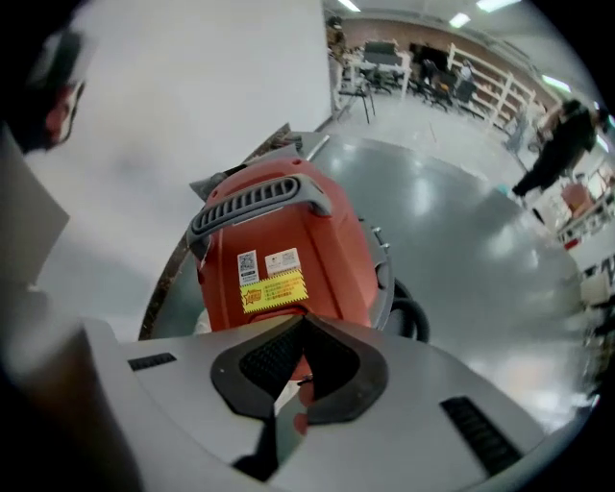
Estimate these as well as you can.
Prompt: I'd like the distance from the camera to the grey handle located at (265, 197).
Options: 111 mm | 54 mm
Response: 111 mm

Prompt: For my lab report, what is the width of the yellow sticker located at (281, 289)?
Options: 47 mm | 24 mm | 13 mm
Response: 24 mm

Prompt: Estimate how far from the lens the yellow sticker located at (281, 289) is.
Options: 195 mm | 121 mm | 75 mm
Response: 121 mm

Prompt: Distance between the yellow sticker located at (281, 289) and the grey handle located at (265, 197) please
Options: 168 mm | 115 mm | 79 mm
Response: 79 mm

